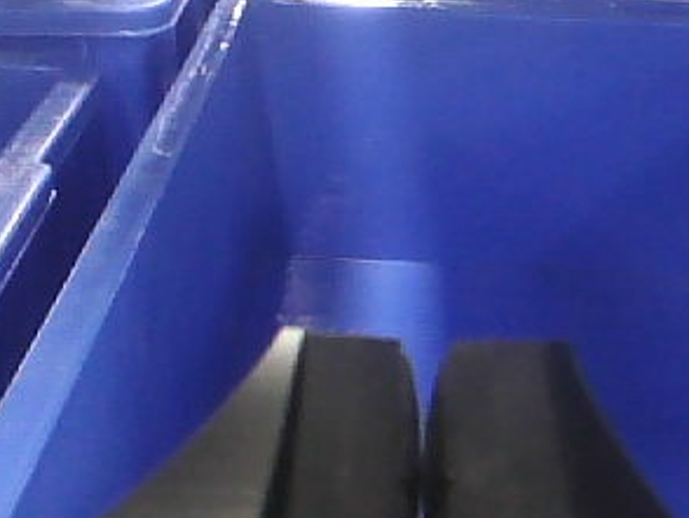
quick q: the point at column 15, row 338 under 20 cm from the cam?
No
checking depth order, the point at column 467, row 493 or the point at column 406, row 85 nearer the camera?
point at column 467, row 493
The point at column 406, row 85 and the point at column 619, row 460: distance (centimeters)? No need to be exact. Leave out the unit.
59
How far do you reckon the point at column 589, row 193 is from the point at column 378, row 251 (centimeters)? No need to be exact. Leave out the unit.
14
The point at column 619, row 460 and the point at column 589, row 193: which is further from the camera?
point at column 589, row 193
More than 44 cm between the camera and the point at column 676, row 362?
Yes
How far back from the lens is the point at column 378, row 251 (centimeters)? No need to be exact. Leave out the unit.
72
